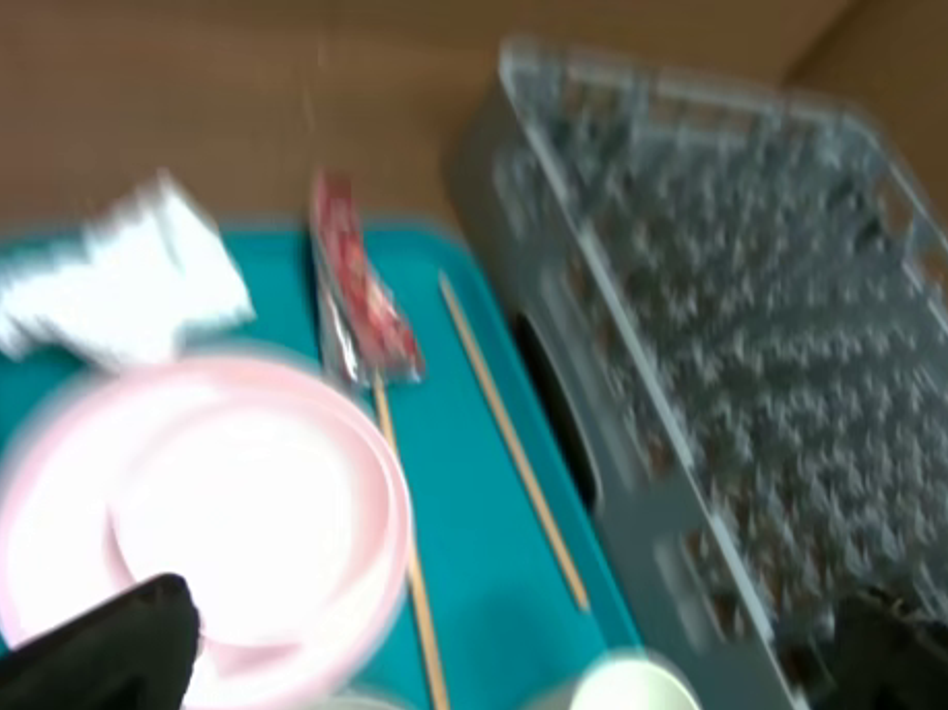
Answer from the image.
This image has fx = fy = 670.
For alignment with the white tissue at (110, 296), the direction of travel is left.
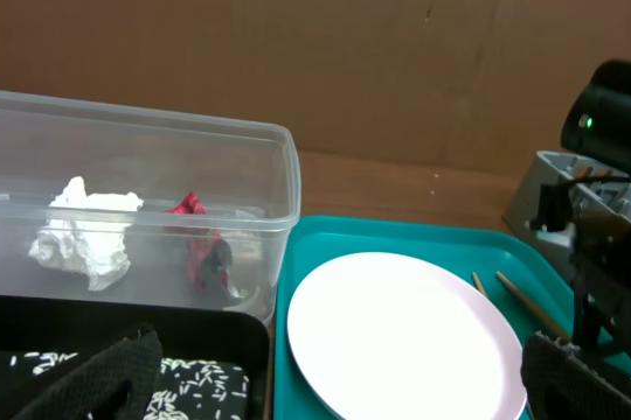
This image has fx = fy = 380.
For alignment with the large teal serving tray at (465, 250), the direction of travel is right.
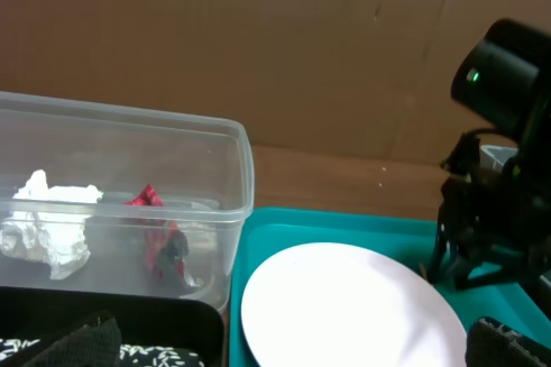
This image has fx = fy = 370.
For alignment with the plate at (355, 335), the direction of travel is right.
